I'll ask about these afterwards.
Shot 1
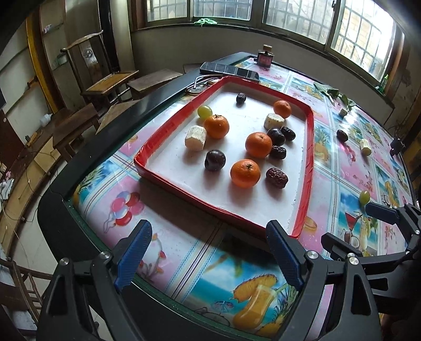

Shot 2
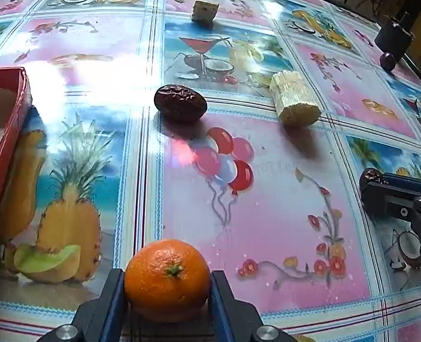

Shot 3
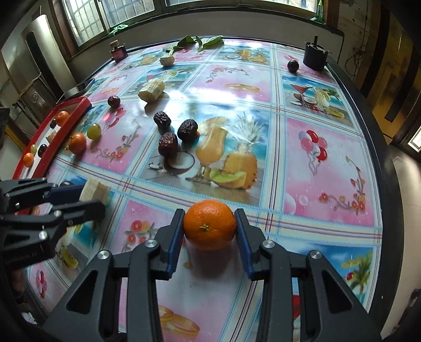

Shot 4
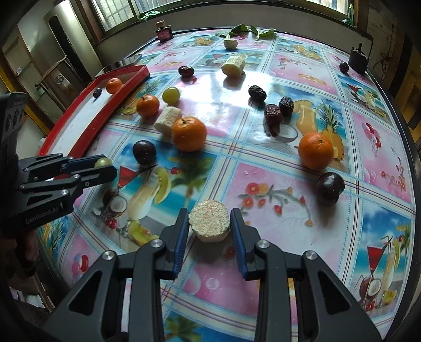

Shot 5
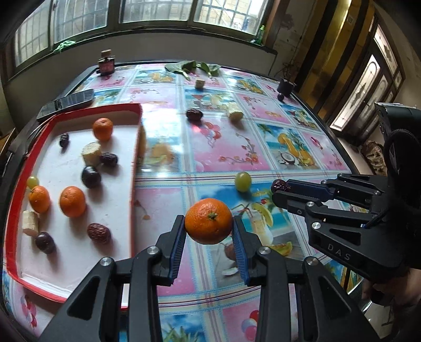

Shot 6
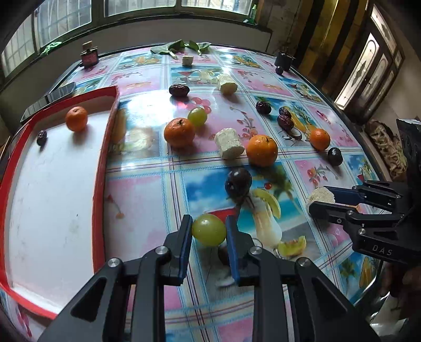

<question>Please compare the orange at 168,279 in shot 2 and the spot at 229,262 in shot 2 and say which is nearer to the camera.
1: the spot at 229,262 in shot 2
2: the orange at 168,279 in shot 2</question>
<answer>2: the orange at 168,279 in shot 2</answer>
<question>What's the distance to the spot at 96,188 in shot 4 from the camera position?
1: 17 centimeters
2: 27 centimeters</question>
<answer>1: 17 centimeters</answer>
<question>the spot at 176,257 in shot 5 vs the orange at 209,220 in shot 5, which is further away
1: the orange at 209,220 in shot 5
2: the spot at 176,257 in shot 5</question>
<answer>1: the orange at 209,220 in shot 5</answer>
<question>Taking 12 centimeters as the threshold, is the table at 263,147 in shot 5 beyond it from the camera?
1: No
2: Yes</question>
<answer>2: Yes</answer>
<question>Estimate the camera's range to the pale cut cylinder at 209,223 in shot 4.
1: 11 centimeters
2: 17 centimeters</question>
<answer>1: 11 centimeters</answer>
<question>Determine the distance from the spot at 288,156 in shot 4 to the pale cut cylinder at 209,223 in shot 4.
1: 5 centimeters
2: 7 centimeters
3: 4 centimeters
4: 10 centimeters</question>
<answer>4: 10 centimeters</answer>
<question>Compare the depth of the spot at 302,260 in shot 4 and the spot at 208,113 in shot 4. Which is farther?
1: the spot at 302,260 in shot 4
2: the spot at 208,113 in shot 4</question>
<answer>2: the spot at 208,113 in shot 4</answer>
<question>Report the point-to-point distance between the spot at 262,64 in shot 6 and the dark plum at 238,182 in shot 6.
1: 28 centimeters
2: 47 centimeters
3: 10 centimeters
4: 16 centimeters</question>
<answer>2: 47 centimeters</answer>
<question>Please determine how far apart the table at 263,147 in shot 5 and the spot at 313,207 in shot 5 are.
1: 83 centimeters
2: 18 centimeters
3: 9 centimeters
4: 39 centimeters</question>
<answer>2: 18 centimeters</answer>
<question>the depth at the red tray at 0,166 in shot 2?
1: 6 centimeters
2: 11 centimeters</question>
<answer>2: 11 centimeters</answer>
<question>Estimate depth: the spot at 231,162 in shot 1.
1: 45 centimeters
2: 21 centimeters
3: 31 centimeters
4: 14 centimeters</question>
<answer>2: 21 centimeters</answer>
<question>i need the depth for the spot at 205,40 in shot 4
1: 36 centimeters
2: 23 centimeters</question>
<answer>1: 36 centimeters</answer>
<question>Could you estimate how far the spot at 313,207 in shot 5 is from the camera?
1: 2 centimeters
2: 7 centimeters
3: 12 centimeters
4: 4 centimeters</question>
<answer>3: 12 centimeters</answer>
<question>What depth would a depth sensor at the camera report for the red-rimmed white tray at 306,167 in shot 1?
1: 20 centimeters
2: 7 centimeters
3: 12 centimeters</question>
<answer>1: 20 centimeters</answer>
